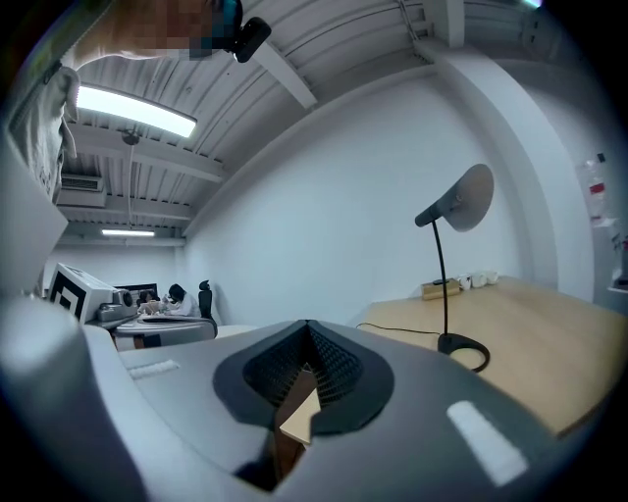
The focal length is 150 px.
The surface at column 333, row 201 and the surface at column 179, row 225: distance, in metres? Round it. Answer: 4.31 m or so.
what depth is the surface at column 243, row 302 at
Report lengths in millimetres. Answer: About 1895 mm from the camera.
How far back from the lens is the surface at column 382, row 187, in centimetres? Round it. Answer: The camera is 100 cm from the surface at column 382, row 187.
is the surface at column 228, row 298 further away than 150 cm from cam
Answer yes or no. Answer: yes
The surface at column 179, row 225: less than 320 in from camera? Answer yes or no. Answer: yes
